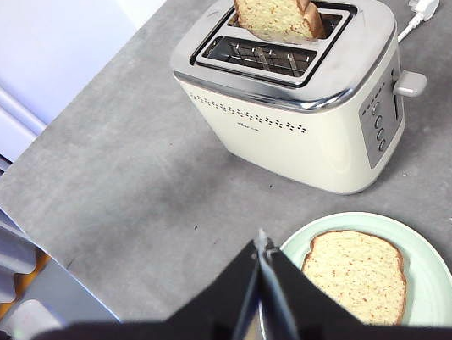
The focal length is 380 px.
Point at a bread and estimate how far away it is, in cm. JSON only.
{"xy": [355, 267], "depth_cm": 41.4}
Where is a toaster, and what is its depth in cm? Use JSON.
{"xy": [310, 110], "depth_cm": 35.2}
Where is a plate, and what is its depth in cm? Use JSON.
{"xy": [432, 303], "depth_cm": 38.5}
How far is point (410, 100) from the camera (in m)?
0.53
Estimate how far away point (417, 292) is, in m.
0.40
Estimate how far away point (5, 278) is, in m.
1.64
